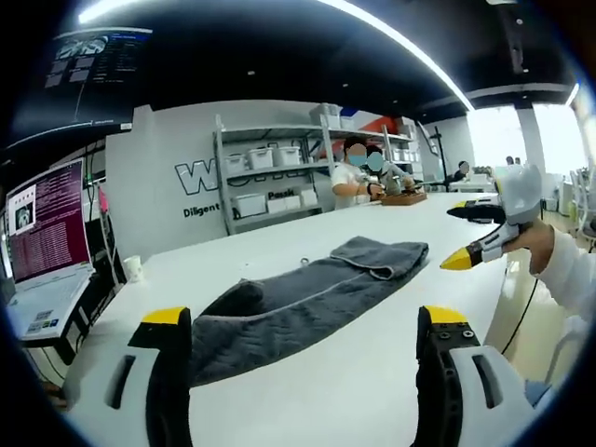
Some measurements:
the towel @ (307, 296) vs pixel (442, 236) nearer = the towel @ (307, 296)
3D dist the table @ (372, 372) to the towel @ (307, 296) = 20.4 cm
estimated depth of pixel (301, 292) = 37.0 cm
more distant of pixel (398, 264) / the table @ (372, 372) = pixel (398, 264)
